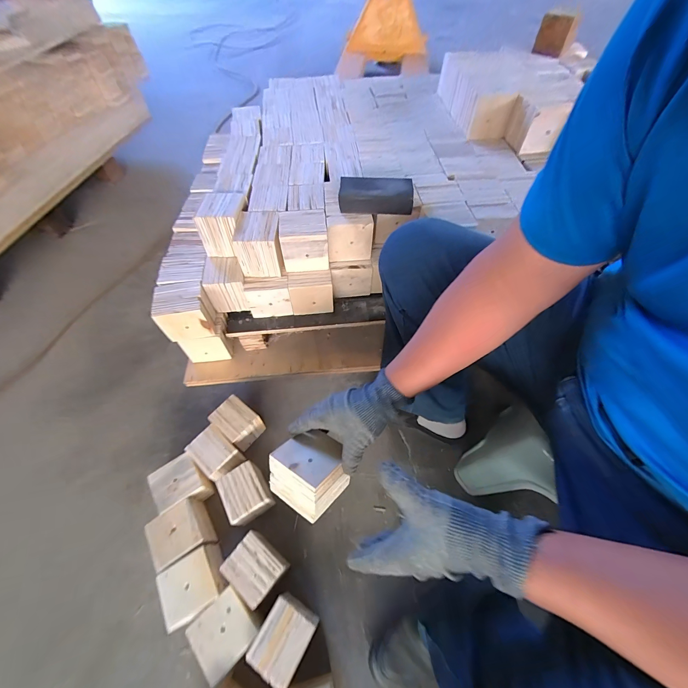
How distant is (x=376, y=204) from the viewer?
593 mm

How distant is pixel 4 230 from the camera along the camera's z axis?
96.9 centimetres

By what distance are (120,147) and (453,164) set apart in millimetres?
1389

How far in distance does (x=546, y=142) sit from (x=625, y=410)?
2.396 feet

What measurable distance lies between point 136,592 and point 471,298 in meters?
0.833

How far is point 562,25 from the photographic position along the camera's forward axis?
818 mm

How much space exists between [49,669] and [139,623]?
0.148m

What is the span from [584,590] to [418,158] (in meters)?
0.805

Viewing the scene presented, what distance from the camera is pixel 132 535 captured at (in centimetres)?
69.3

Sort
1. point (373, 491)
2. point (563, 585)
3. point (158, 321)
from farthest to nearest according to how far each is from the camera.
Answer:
point (373, 491) → point (158, 321) → point (563, 585)

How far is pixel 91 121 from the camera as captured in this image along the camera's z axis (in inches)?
42.19

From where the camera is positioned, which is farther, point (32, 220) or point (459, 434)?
point (32, 220)

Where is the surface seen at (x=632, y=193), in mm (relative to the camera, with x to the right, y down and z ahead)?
(194, -101, 207)

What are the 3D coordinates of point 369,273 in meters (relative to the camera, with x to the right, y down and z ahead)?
(0.056, -0.157, 0.682)

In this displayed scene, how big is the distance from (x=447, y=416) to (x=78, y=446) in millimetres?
943

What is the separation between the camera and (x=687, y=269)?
0.193 metres

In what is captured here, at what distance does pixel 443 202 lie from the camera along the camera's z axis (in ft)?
2.087

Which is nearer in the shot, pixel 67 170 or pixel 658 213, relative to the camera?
pixel 658 213

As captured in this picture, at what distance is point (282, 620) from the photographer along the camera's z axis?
0.525 meters

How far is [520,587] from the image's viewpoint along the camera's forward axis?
264mm

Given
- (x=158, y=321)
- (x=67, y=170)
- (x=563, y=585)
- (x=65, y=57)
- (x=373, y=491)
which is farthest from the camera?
(x=67, y=170)

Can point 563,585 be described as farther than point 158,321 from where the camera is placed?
No

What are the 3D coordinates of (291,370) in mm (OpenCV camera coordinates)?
(-120, 60, 708)
